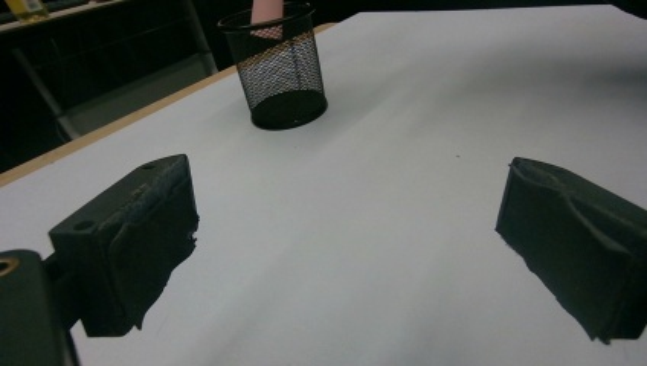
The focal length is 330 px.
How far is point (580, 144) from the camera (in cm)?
23.9
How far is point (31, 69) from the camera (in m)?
1.257
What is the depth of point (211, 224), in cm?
23.2
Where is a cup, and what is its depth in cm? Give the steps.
Location: (278, 64)
Opposite edges: (237, 69), (317, 57)
Size in pixels = sqrt((317 - 237)**2 + (69 - 57)**2) = 81 px
True size ~ 7.6 cm
Distance from the camera = focal length * true size / size in pixels = 330 * 7.6 / 81 = 31.0 cm
